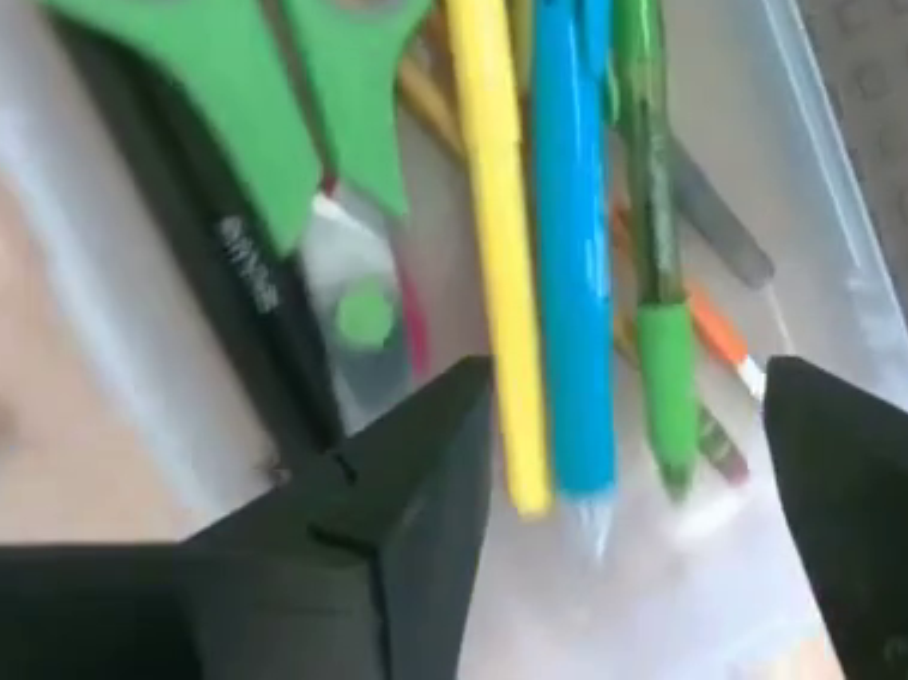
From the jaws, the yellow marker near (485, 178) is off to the left as seen in the photo.
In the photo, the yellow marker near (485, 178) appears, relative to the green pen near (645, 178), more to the left.
